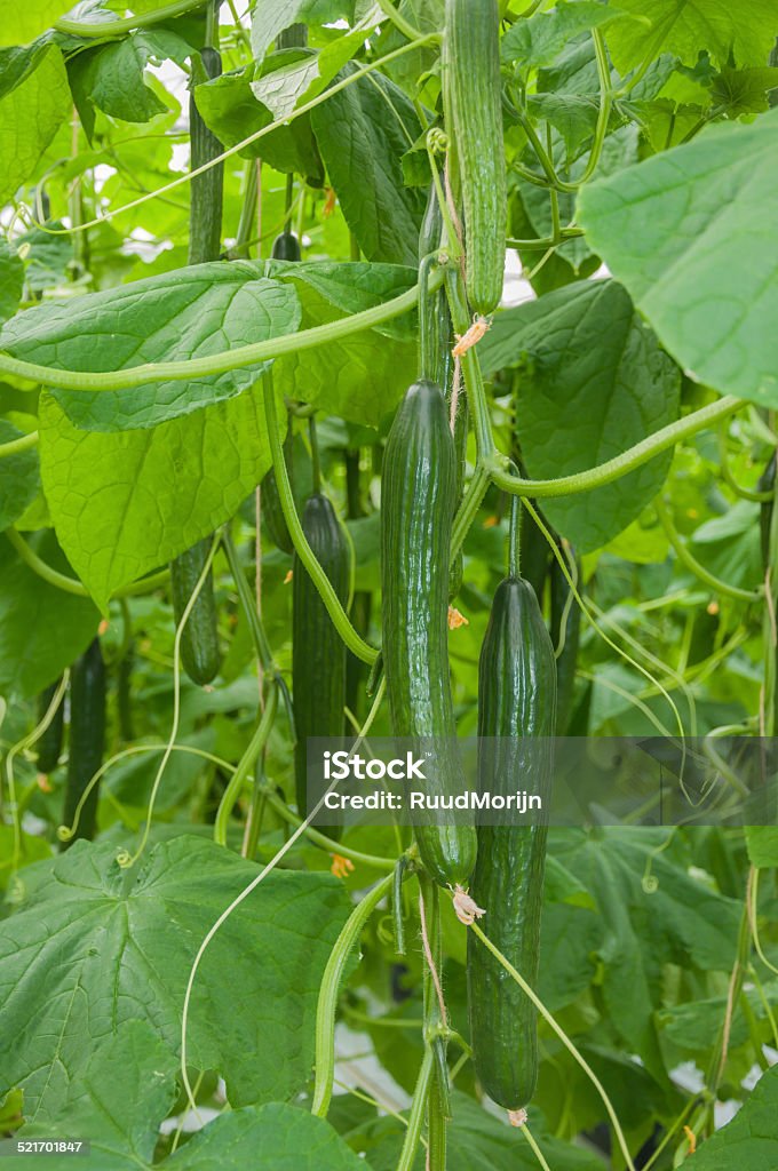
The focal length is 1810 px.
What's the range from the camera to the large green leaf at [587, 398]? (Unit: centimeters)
Approximately 135.5 cm.

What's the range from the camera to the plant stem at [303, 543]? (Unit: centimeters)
Approximately 110.0 cm.

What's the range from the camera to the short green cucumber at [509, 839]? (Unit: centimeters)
Approximately 101.4 cm.

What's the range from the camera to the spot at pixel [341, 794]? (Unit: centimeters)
Approximately 126.2 cm.

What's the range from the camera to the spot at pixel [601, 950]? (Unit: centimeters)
Approximately 155.8 cm.

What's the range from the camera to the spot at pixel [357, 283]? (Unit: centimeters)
Approximately 108.2 cm.

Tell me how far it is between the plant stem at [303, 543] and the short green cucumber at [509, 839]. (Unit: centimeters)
Best guess: 22.3 cm.

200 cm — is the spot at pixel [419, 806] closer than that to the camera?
yes

